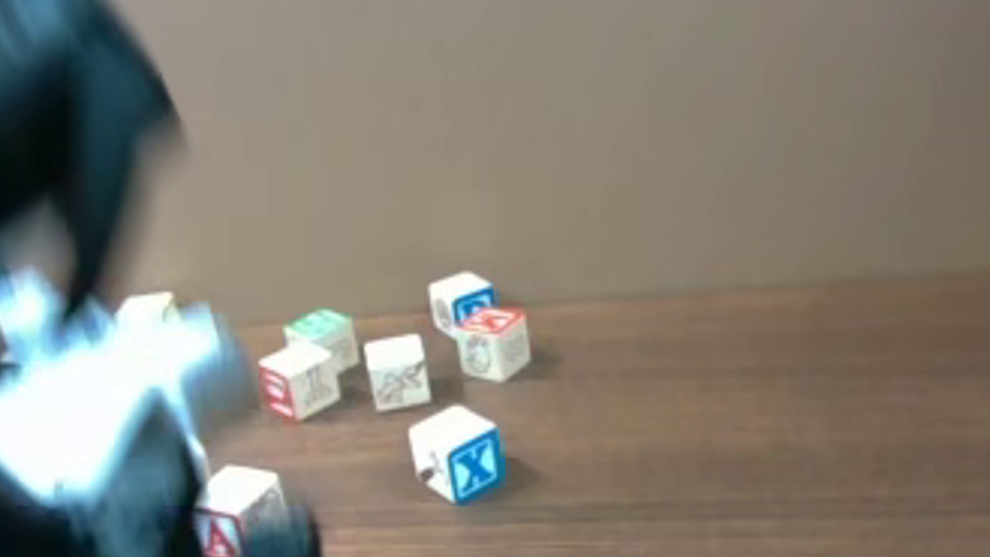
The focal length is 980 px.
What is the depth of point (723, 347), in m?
0.563
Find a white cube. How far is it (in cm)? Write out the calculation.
Position in the image: (449, 441)
Endpoints: (438, 413), (478, 494)
Size in the image = √((478 − 438)² + (494 − 413)²) = 90 px
Real size ≈ 4.2 cm
Depth = focal length × real size ÷ size in the image = 980 × 4.2 ÷ 90 = 45.7 cm
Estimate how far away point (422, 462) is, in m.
0.459
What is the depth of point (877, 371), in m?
0.518
